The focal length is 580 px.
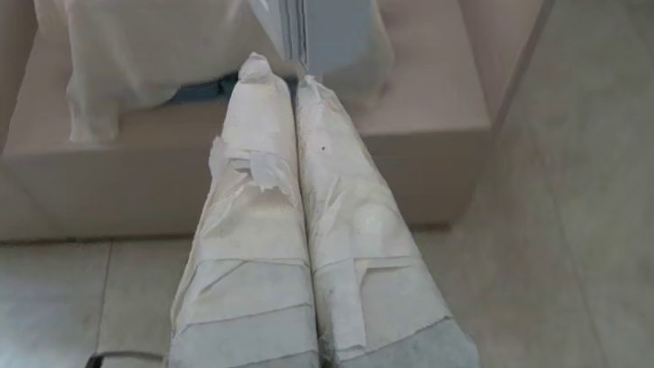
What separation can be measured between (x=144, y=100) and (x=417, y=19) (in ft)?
1.681

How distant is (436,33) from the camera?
1058 millimetres

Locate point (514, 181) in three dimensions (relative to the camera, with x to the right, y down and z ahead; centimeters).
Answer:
(41.5, -1.0, 139.0)

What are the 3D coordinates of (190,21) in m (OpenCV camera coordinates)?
(-0.202, -0.242, 0.828)

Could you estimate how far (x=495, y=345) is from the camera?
1.231m

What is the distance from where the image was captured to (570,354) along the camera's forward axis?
1229 mm

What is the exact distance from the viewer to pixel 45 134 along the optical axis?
0.960m

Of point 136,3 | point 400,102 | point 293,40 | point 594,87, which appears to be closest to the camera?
point 293,40

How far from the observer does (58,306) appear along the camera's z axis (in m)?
1.236

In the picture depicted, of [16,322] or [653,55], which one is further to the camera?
[653,55]

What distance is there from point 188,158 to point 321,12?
712mm

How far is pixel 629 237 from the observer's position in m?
1.335

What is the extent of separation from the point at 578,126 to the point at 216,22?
976 millimetres

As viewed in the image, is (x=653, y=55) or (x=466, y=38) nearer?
(x=466, y=38)

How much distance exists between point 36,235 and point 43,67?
0.415 metres

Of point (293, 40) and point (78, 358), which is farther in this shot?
point (78, 358)

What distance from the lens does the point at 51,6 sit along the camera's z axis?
85.1 centimetres

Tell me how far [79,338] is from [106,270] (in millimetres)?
154

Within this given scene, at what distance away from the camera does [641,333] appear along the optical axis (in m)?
1.248

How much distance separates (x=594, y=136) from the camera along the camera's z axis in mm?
1445

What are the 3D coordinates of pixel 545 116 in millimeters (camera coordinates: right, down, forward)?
(511, -165, 1466)

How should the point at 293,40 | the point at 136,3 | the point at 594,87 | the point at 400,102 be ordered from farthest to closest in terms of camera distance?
the point at 594,87
the point at 400,102
the point at 136,3
the point at 293,40

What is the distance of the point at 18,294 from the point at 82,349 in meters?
0.212
